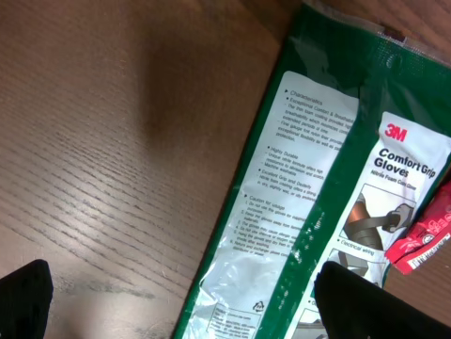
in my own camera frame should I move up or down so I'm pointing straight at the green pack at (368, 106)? up
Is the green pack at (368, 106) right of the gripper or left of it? right
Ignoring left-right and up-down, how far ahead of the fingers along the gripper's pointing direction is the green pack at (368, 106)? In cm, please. 11.6 cm
